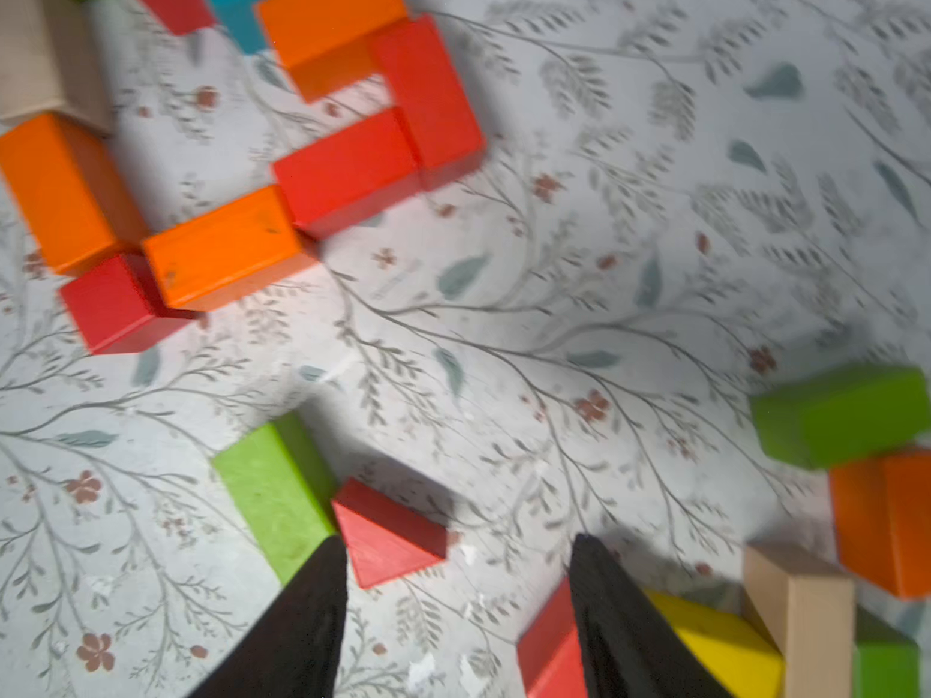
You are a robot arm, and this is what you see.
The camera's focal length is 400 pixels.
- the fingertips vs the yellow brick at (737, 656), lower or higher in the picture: higher
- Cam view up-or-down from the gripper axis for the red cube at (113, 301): up
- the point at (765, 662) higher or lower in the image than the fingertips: lower
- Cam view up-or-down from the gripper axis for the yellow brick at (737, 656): down
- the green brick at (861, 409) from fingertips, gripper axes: right 176mm, down 22mm and forward 86mm
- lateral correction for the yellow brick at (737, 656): right
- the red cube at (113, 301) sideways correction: left 148mm
